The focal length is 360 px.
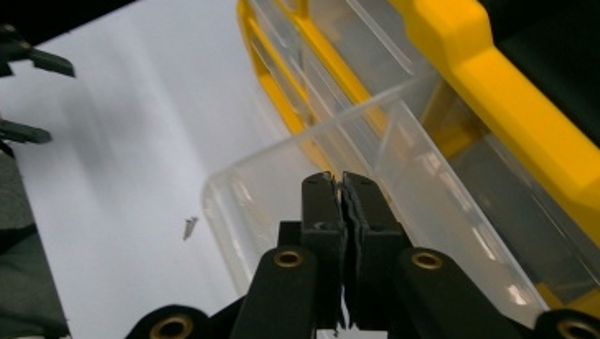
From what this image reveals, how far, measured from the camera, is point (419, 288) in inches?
2.38

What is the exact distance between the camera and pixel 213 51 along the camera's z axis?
0.526 m

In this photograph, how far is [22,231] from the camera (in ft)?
2.045

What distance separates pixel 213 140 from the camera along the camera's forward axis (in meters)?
0.466

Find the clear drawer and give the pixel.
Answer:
(297,145)

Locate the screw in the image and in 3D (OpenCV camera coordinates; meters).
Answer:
(192, 226), at (-0.127, 0.067, 0.420)

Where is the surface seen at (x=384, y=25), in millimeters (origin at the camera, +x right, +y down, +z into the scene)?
(36, -61, 152)

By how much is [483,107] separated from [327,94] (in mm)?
142

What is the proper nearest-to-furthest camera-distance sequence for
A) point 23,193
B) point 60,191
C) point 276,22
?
point 276,22 < point 60,191 < point 23,193

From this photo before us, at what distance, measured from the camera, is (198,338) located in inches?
2.05

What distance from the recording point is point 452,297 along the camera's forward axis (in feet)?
0.191

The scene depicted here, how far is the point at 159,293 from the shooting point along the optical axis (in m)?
0.393

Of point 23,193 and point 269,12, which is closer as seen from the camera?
point 269,12

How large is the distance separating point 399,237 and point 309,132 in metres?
0.053

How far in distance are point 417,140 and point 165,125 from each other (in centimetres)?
41.5

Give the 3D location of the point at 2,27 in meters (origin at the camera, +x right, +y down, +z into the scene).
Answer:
(-0.303, -0.145, 0.365)

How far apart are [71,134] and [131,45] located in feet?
0.528

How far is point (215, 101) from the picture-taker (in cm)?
49.1

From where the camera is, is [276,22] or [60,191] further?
[60,191]
